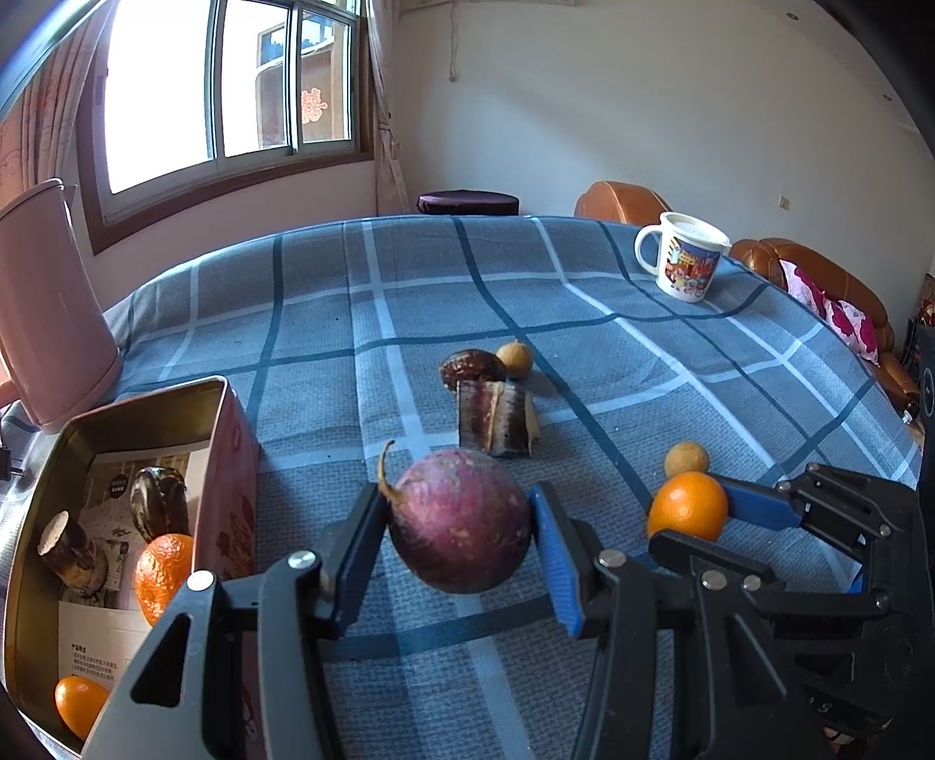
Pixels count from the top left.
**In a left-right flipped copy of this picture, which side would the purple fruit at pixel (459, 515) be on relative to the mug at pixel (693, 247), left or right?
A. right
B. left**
A

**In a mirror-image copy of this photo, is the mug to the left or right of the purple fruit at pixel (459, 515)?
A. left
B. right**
A

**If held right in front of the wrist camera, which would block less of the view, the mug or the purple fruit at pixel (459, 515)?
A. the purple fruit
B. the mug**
A

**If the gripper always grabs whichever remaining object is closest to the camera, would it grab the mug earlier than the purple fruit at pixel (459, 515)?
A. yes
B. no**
B

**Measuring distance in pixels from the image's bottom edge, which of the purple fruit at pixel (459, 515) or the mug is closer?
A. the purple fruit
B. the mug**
A

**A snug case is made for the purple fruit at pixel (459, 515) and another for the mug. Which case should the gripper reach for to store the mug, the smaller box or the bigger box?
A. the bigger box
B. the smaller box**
A

